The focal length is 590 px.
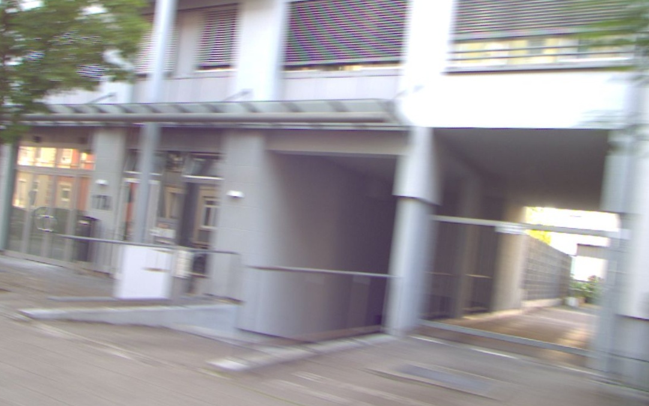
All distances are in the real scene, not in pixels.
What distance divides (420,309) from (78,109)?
27.4 feet

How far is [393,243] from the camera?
18.4 meters

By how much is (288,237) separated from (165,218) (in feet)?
15.0

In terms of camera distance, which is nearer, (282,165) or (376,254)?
(282,165)

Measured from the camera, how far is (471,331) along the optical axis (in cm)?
1313

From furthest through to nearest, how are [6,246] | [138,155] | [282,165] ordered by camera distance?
[6,246] → [138,155] → [282,165]

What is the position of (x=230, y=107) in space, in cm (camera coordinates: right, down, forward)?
(-194, -188, 1221)

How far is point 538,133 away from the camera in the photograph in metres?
9.89

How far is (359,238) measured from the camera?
16.1 meters

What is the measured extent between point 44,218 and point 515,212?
1350 cm

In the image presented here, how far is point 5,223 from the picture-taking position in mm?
15735

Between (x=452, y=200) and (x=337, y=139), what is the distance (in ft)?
25.7

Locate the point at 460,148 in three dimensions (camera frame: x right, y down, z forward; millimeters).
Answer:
(2651, -1008, 11918)

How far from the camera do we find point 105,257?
1335 cm

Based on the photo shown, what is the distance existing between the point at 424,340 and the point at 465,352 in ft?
3.39

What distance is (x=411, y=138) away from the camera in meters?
10.4

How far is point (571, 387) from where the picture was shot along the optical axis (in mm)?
7962

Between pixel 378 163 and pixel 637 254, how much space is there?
6073mm

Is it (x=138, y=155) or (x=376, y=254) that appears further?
(x=376, y=254)

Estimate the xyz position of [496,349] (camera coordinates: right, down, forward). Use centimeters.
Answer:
(305, 253, 1065)

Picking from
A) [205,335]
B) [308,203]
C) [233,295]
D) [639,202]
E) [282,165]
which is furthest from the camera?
[308,203]

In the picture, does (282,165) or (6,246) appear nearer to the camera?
(282,165)

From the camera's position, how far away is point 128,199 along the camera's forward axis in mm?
14172
